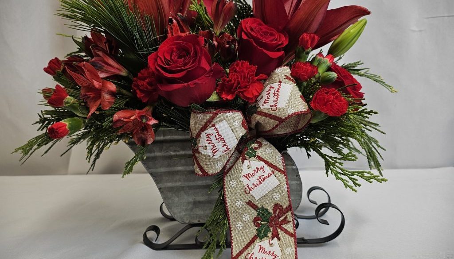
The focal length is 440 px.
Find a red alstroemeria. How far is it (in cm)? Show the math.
Position in the image: (94, 88)
Endpoints: (79, 64), (108, 108)
Size in the image = √((108 − 79)² + (108 − 64)²) = 53 px
Real size ≈ 5.3 cm
Depth = focal length × real size / size in the image = 440 × 5.3 / 53 = 44.0 cm
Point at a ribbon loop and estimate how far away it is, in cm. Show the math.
Position in the image: (279, 107)
Endpoints: (272, 136), (288, 68)
Size in the image = √((288 − 272)² + (136 − 68)²) = 70 px
Real size ≈ 7.5 cm
Depth = focal length × real size / size in the image = 440 × 7.5 / 70 = 47.1 cm
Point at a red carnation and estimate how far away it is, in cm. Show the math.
Position in the image: (241, 82)
Endpoints: (216, 90), (264, 75)
Size in the image = √((264 − 216)² + (90 − 75)²) = 50 px
Real size ≈ 5.3 cm
Depth = focal length × real size / size in the image = 440 × 5.3 / 50 = 46.6 cm
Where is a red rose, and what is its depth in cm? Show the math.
Position in the image: (184, 70)
Endpoints: (165, 40), (204, 100)
Size in the image = √((204 − 165)² + (100 − 40)²) = 72 px
Real size ≈ 7.2 cm
Depth = focal length × real size / size in the image = 440 × 7.2 / 72 = 44.0 cm
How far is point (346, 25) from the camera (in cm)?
49.7
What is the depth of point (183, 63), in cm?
42.6
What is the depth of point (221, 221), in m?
0.487
